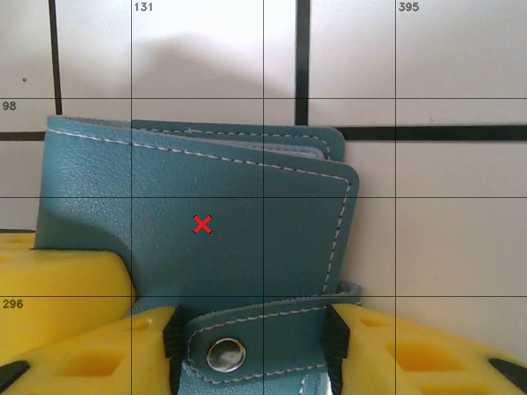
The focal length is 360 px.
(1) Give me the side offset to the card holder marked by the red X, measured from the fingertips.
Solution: left: 1.3 cm
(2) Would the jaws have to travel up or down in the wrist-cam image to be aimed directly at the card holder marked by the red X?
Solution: up
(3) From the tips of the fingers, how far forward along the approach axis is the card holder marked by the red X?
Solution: 0.7 cm
